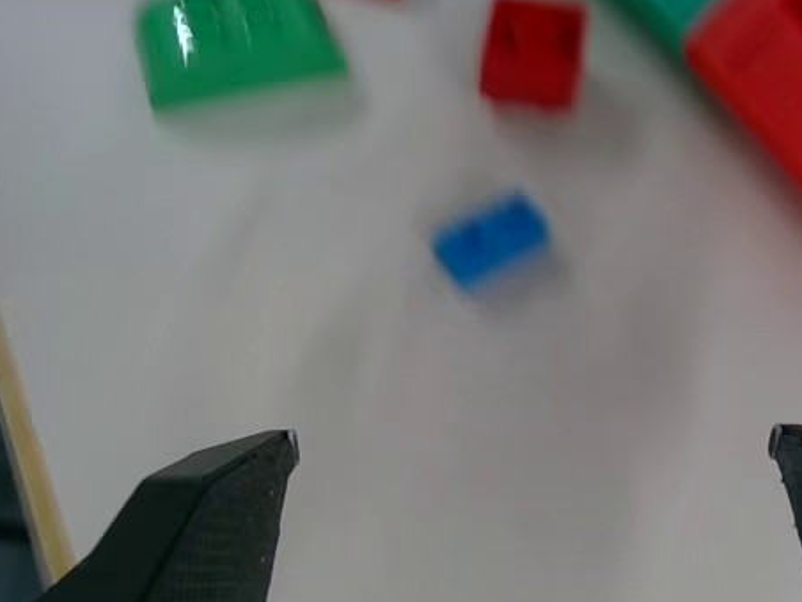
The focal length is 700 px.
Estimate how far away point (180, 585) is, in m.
0.066
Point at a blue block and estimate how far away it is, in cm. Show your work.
Pixel: (492, 238)
Endpoints: (444, 264), (539, 217)
Apparent size = sqrt((539 - 444)^2 + (264 - 217)^2) = 106 px
Actual size ≈ 3.3 cm
Distance from the camera = focal length * actual size / apparent size = 700 * 3.3 / 106 = 21.8 cm
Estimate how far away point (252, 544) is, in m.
0.087
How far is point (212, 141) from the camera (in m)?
0.234
